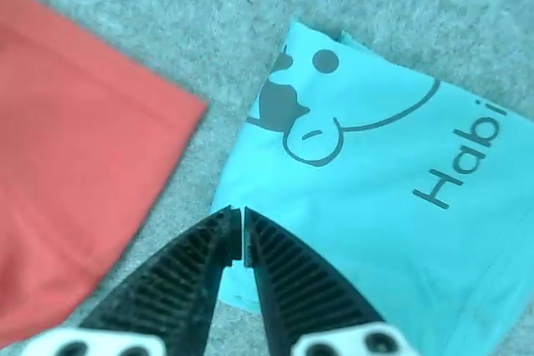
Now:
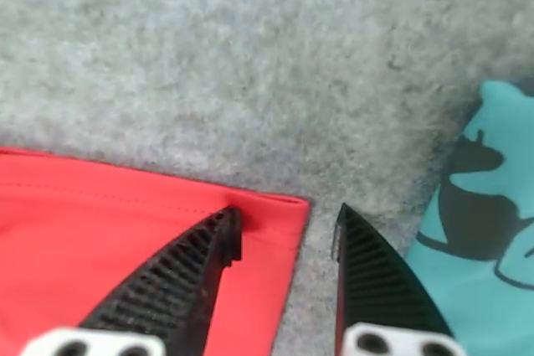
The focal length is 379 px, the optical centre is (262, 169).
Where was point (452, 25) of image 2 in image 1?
out of view
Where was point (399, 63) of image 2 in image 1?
[253, 0]
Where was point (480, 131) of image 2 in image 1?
[286, 45]
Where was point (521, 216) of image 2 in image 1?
[299, 102]
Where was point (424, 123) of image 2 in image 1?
[263, 44]
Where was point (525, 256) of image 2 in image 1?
[302, 138]
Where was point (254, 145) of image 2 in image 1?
[155, 27]
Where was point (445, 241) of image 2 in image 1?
[259, 117]
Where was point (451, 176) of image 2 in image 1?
[269, 76]
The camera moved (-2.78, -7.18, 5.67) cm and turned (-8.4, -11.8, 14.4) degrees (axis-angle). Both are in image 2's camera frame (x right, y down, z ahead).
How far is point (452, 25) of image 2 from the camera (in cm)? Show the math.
Same point in image 1: out of view, so can't triangulate
Depth by eye ≈ 9.5 cm
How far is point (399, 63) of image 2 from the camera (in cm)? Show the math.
Same point in image 1: (253, 0)
Lens distortion: small
Corrected for the turn = (253, 0) rotated by (8.4, 11.8, -14.4) degrees = (280, -74)
Shift in y = -74 − 63 = -137 px
Pixels from centre = -74 − 169 = -243 px
Depth = (focal length × move down − pixels from centre × move ahead) ÷ shift = (379 × (-7.18) − (-243) × 5.67) ÷ (-137) = (-2721.22 − (-1377.81)) ÷ (-137) = -1343.41 ÷ (-137) = 9.8 cm
